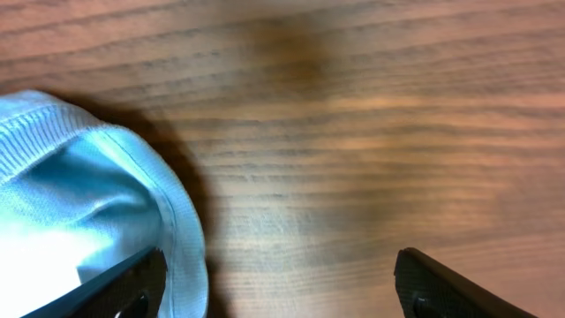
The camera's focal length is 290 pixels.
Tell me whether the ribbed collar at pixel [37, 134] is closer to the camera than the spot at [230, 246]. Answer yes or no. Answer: Yes
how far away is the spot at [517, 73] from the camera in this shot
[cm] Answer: The depth is 11.3 cm.
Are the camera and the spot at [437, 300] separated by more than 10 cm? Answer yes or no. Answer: No
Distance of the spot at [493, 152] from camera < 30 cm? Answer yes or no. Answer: Yes
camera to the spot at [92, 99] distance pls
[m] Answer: It's 0.112 m away.
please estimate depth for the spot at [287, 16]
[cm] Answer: Its depth is about 10.2 cm.
